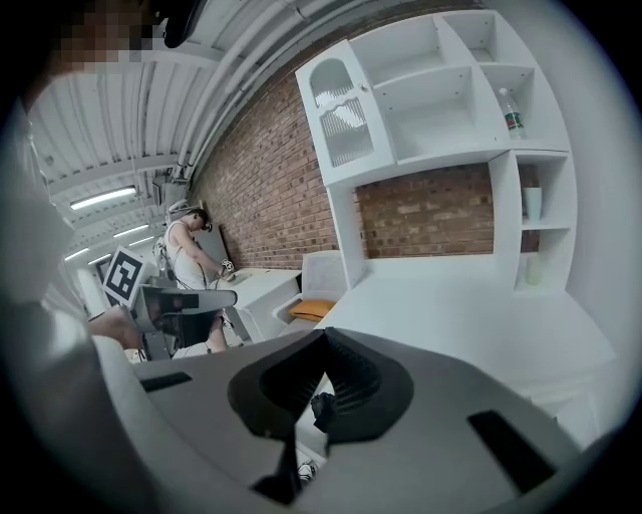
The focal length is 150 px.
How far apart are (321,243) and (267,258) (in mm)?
773

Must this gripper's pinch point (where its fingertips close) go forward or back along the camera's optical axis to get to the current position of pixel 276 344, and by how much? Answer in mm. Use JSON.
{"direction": "back", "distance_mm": 27}

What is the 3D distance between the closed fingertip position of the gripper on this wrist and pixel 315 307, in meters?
0.94

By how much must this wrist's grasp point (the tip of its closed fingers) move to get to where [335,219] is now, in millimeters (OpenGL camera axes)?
(49, 224, -537)

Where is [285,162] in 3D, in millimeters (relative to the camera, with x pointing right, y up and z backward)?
(-314, 749, -1039)

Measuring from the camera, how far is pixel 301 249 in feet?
4.09

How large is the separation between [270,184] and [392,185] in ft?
3.27

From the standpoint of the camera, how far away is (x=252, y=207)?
1.44m

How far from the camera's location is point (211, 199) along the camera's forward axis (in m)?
2.02

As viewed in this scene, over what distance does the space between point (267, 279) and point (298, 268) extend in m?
0.29

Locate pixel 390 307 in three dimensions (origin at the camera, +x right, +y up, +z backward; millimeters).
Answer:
(239, -181, -522)

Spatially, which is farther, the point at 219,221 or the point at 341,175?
the point at 219,221

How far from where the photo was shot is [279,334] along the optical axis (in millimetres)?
1001

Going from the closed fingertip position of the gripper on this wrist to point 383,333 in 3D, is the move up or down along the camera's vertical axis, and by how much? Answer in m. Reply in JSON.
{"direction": "down", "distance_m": 0.173}

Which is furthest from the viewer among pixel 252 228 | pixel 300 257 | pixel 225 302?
pixel 252 228

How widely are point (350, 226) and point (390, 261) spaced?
0.29 metres

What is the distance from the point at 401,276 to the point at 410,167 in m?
0.50

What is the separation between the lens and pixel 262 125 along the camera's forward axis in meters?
1.03

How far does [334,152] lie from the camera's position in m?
0.54

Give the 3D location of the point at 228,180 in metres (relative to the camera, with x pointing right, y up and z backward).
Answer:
(-1.212, 0.975, -1.569)

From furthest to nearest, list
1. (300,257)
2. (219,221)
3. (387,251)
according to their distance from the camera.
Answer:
(219,221) → (300,257) → (387,251)

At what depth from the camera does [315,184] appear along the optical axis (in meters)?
0.97

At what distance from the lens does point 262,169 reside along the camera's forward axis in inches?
46.86

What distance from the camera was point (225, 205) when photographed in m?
1.78

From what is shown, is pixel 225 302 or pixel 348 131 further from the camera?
pixel 348 131

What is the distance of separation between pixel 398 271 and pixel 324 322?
48.2 centimetres

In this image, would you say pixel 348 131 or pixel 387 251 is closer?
pixel 348 131
